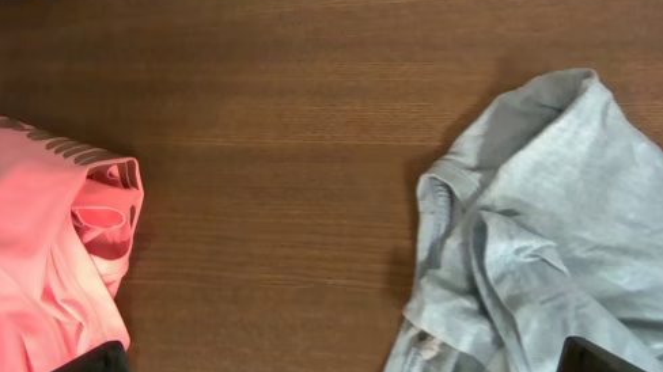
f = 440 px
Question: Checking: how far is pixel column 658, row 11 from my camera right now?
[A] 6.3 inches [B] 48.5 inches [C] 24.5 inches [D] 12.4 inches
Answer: [D] 12.4 inches

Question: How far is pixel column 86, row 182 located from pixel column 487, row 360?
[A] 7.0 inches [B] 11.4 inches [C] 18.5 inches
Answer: [B] 11.4 inches

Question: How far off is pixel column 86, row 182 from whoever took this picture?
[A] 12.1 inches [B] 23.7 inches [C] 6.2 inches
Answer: [A] 12.1 inches

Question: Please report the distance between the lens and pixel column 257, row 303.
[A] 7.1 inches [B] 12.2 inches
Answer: [B] 12.2 inches

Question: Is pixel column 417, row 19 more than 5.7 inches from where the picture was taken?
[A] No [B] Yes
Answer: [B] Yes

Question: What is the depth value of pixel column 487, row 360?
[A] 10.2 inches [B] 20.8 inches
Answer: [A] 10.2 inches

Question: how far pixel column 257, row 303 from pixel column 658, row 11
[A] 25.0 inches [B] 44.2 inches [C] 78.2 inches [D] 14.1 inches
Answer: [D] 14.1 inches

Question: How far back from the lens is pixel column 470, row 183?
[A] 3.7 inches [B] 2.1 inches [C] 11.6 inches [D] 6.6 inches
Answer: [C] 11.6 inches

